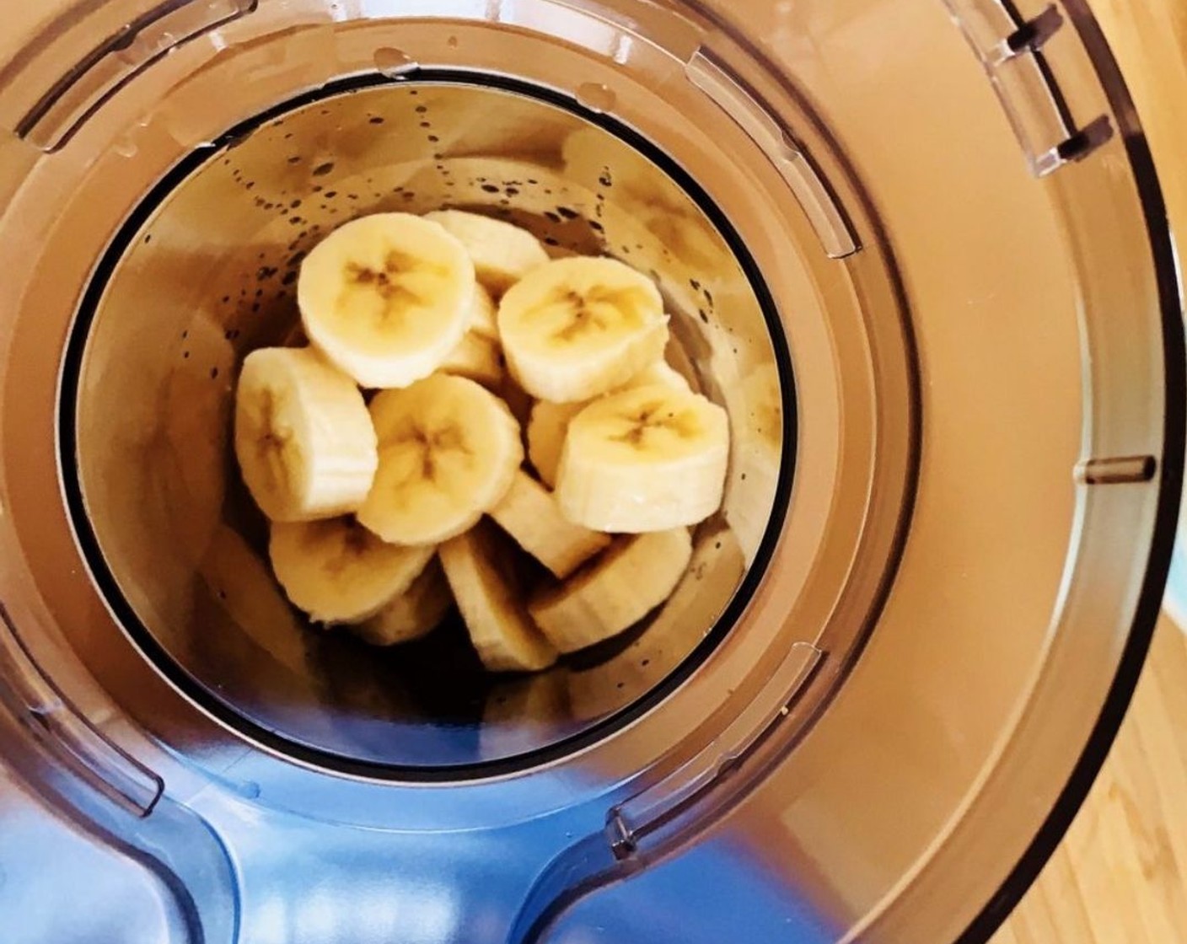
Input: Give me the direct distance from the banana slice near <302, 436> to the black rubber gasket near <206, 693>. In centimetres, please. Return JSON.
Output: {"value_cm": 4.4}
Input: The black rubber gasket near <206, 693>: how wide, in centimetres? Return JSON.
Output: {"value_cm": 10.7}
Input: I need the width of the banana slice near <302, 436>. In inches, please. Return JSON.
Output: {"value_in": 1.1}
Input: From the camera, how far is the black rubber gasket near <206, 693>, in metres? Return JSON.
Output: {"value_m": 0.270}
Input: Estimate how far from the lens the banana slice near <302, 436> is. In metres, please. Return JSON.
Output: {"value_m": 0.286}
